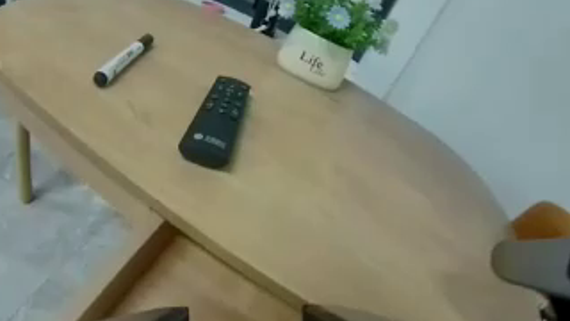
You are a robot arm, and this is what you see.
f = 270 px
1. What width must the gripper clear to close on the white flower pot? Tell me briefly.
About 7.0 cm.
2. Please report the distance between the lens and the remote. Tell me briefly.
Maybe 21.9 cm.
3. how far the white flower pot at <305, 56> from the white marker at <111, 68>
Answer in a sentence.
That's roughly 29.9 cm.
